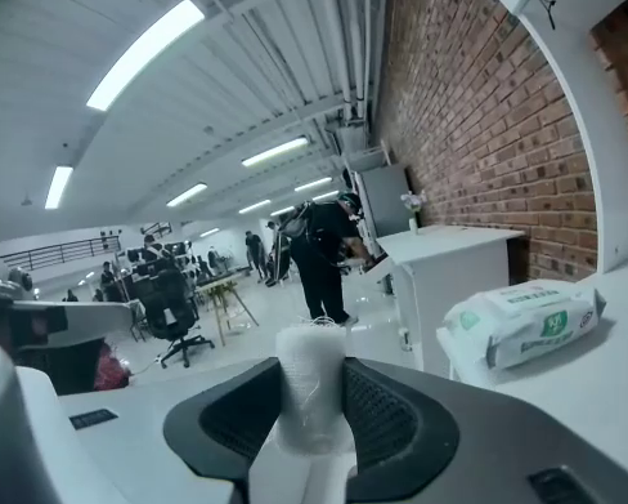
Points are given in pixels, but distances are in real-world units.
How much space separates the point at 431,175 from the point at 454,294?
1.193m

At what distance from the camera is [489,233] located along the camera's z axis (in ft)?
2.393

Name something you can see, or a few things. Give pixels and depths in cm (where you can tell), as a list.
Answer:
- small white wrapped roll (310, 355): 8.5 cm
- wipes pack (524, 316)

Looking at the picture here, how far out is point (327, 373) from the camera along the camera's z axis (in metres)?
0.085

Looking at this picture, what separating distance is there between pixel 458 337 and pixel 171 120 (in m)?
3.068

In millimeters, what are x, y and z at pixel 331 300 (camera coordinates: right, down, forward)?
(157, 445, 1729)

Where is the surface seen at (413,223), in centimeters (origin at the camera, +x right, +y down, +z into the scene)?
(71.1, -20.8, 129.7)

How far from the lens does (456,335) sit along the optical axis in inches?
6.81

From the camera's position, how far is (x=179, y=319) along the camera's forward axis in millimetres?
1738

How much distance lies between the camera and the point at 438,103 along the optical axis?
0.956 m

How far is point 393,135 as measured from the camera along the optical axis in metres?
2.102

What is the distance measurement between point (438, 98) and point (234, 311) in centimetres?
326.0

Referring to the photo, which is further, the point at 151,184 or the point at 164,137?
the point at 151,184

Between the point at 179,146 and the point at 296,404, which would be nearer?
the point at 296,404

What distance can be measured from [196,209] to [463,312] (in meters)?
4.572

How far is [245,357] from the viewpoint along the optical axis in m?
1.609

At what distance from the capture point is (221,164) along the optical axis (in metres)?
3.144

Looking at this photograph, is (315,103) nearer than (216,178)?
Yes
